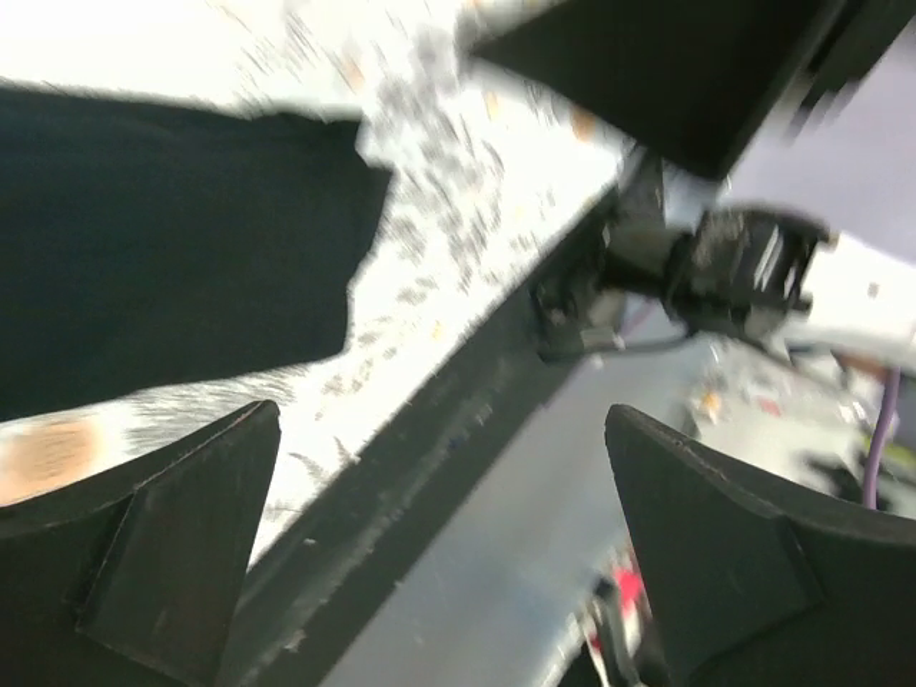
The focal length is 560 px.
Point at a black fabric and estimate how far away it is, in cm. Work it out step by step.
Position in the image: (182, 244)
Endpoints: (194, 110), (194, 381)
Size in pixels = 381 − 110 = 271 px
Physical size ≈ 10.4 cm
Depth = focal length × physical size ÷ size in pixels = 560 × 10.4 ÷ 271 = 21.5 cm
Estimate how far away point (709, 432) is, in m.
0.793
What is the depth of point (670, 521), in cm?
10.8
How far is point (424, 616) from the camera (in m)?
0.420
